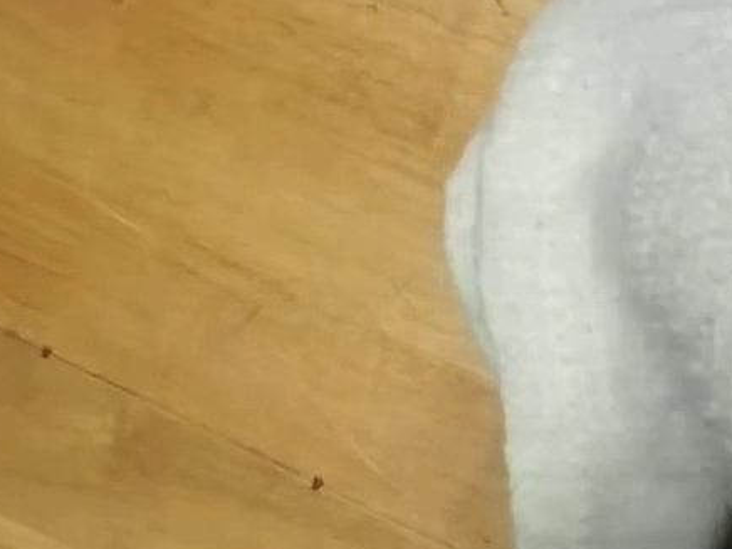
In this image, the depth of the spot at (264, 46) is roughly 21 inches.
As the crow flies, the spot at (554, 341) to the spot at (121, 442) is 17 inches.
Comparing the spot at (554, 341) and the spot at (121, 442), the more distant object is the spot at (121, 442).
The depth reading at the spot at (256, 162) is 21 inches.
